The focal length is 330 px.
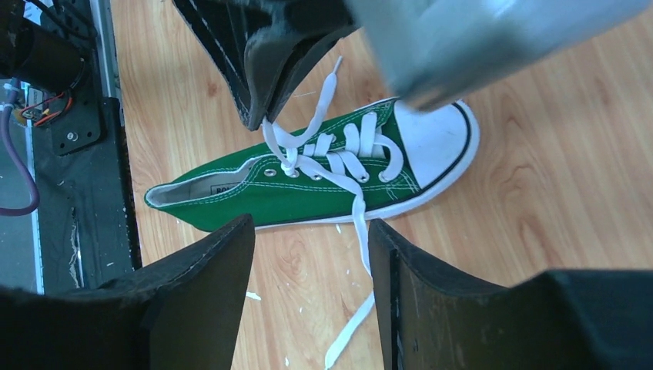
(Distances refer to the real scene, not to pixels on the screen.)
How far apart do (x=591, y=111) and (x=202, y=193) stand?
316 millimetres

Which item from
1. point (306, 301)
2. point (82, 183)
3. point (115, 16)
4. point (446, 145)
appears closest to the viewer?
point (446, 145)

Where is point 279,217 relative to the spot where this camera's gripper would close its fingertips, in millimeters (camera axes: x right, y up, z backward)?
(-30, -11, -127)

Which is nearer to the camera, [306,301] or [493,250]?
[493,250]

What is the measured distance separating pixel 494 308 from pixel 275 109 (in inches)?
5.97

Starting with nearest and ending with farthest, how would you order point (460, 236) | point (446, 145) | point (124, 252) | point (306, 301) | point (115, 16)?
point (446, 145)
point (460, 236)
point (306, 301)
point (124, 252)
point (115, 16)

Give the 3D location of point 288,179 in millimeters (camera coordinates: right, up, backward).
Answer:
(-27, 2, -255)

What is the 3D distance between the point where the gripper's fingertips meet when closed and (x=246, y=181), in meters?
0.125

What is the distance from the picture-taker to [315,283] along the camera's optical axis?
0.958ft

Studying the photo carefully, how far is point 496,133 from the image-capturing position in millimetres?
271

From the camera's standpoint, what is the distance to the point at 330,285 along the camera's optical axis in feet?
0.945

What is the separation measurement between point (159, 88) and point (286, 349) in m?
0.304

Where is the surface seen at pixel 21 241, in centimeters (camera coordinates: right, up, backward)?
(-35.3, -6.8, -38.3)

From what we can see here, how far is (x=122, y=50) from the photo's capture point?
0.389 m

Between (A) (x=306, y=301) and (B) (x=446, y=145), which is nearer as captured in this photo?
(B) (x=446, y=145)

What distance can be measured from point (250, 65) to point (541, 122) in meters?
0.245

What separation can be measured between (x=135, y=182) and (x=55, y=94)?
0.506 ft

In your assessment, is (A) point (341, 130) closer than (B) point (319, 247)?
Yes

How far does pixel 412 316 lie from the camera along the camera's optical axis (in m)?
0.072

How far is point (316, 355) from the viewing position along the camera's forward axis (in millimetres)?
283

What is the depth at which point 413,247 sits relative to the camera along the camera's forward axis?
0.104m

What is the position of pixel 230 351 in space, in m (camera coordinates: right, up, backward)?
(-0.031, -0.056, -0.109)

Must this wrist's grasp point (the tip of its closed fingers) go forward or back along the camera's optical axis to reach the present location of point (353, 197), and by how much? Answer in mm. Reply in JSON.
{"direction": "forward", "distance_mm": 108}

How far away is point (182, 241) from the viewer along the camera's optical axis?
1.089 ft

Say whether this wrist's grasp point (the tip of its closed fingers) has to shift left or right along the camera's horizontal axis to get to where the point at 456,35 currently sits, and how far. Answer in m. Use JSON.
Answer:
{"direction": "right", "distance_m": 0.029}

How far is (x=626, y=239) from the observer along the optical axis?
239 millimetres

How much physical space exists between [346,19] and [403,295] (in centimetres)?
8.7
